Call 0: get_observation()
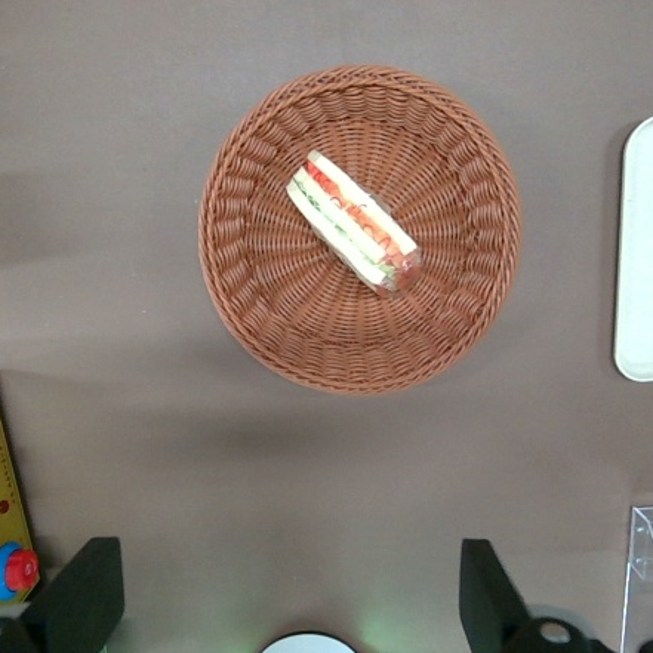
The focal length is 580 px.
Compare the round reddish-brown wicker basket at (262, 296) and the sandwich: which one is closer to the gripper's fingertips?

sandwich

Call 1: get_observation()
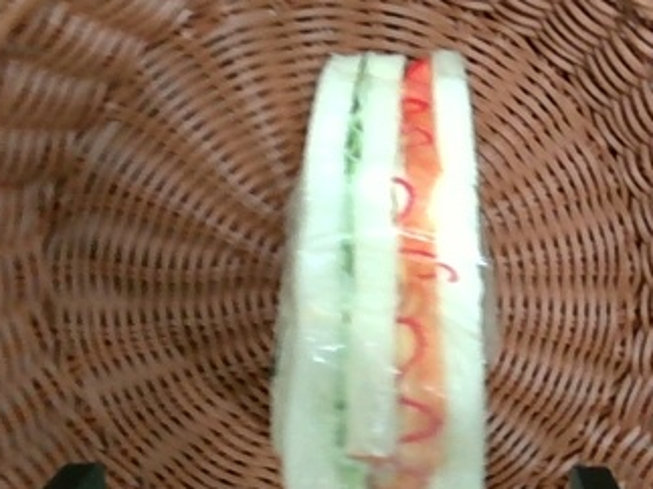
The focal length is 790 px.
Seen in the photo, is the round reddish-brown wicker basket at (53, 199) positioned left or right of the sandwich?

left

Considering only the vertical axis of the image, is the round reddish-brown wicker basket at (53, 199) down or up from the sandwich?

up

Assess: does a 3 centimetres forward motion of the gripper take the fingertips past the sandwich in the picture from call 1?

Nope

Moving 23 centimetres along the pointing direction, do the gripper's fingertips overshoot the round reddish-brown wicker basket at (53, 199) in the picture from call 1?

Yep

